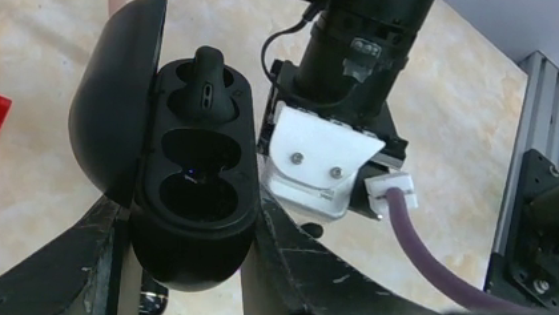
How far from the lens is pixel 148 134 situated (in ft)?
0.352

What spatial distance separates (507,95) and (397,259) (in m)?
0.350

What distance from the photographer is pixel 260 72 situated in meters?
0.541

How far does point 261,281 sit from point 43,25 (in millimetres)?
399

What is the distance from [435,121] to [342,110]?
34.0 centimetres

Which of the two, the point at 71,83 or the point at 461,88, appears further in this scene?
the point at 461,88

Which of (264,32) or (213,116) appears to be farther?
(264,32)

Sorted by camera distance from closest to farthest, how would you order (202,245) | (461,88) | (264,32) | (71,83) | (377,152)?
(202,245)
(377,152)
(71,83)
(264,32)
(461,88)

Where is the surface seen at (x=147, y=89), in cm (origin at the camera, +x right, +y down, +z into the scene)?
(-2.5, -1.3, 10.5)

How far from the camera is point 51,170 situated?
0.378m

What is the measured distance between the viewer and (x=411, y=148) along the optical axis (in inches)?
24.14

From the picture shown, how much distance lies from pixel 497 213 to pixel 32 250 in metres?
0.479

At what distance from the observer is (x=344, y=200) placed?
0.972 ft

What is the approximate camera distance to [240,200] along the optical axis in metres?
0.108

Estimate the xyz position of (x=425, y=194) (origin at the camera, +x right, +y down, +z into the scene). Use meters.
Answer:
(0.138, 0.035, 0.592)

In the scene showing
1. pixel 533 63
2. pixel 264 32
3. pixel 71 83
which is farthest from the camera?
pixel 533 63

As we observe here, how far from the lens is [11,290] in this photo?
0.240 ft

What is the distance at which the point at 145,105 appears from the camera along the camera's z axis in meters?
0.105

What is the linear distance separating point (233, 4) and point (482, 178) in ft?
1.067

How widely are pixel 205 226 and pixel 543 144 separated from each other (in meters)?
0.738

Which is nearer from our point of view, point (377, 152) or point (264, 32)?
point (377, 152)

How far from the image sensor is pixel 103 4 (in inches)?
18.52

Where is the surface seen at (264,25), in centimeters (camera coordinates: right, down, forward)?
(-1.7, -13.2, 57.4)
